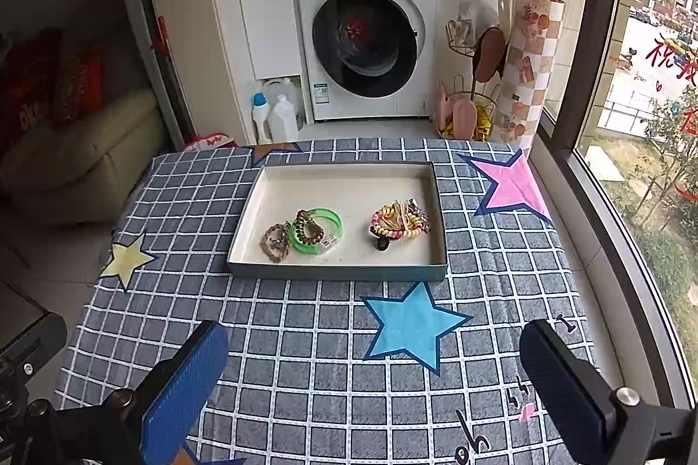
Input: Can you tell whether the shallow white tray @ [352, 189] is farther from the camera or closer to it than the grey checked cloth @ [346, 441]?
Options: closer | farther
Output: farther
Input: Which way, up or down in the image, would the grey checked cloth @ [346, 441] have to slide to end up at the shallow white tray @ [352, 189]?
Options: down | up
Output: up
Input: Is the shallow white tray @ [352, 189] less than 100 mm in width?
Options: Yes | No
Output: No
